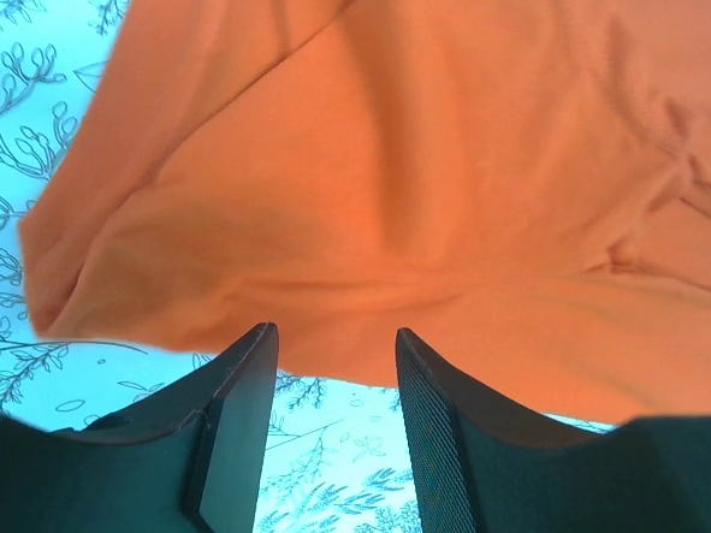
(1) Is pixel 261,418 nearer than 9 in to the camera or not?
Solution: yes
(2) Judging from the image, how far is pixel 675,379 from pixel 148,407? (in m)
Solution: approx. 0.295 m
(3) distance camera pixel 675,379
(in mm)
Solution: approx. 273 mm
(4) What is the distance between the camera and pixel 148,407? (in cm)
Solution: approx. 8.0 cm
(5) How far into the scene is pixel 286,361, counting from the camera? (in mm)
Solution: approx. 209 mm
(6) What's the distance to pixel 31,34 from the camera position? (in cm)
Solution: approx. 14.5 cm
